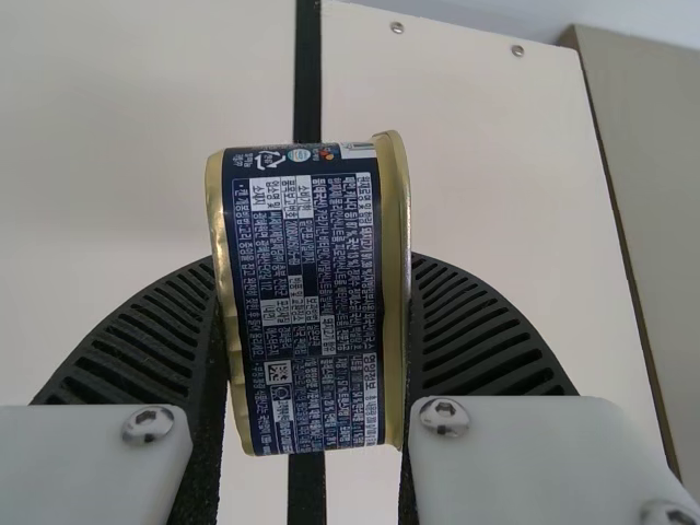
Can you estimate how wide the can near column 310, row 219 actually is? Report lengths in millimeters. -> 43 millimeters
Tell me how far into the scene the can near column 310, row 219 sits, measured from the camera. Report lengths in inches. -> 3.8 inches
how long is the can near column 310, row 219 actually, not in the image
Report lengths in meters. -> 0.076 meters
